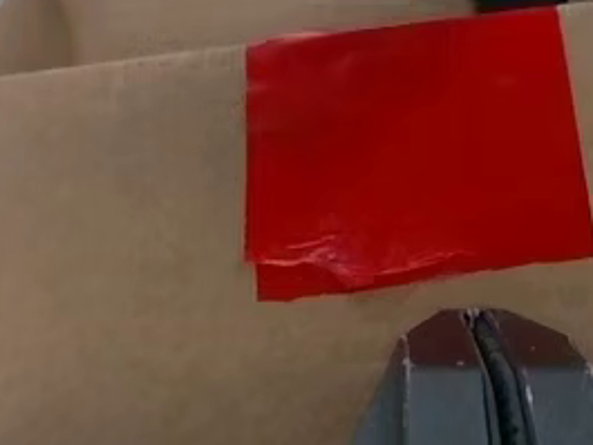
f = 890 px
Is the red tape seen at 412,150 small enough across to fit a 6.3cm opening?
(a) No
(b) Yes
Answer:
(b)
